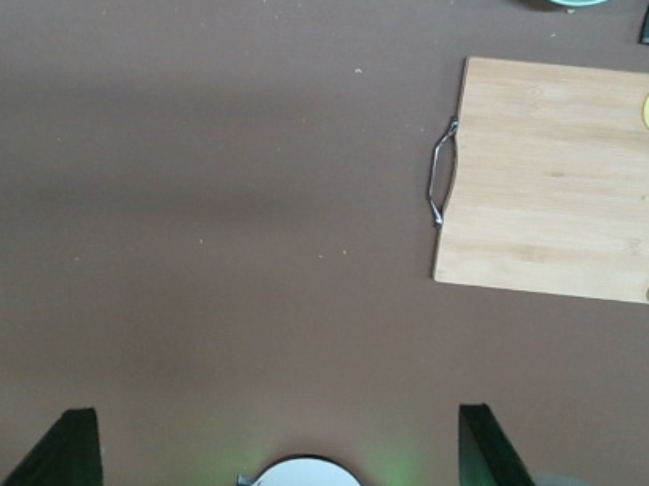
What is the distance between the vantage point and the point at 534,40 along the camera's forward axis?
22.70 inches

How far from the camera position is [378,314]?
69.4cm

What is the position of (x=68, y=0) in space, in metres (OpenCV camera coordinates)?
(-0.254, -0.240, 0.585)

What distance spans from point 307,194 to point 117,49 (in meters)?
0.243

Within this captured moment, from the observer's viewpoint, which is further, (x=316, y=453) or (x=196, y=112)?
(x=316, y=453)

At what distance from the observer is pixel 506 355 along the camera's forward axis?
703 mm

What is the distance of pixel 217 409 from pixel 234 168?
0.996 ft

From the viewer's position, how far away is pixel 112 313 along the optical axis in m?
0.712

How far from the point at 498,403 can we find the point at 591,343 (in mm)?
126

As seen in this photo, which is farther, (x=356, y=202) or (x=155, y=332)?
(x=155, y=332)

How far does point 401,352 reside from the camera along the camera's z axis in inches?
27.93

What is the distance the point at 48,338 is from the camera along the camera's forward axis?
2.392 ft

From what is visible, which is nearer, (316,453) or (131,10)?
(131,10)

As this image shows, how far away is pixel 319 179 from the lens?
639mm

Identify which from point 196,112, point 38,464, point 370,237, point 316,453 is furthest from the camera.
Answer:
point 316,453

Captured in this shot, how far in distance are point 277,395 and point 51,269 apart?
0.981 feet

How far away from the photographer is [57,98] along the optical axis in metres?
0.622

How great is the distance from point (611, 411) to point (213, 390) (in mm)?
466

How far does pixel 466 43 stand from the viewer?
0.581 meters

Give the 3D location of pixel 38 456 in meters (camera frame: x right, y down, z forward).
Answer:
(-0.058, 0.044, 0.127)

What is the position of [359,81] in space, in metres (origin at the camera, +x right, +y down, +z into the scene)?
(0.035, -0.162, 0.599)

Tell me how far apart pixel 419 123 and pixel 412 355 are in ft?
0.878

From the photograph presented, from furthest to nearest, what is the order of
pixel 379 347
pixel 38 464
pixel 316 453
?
pixel 316 453, pixel 379 347, pixel 38 464
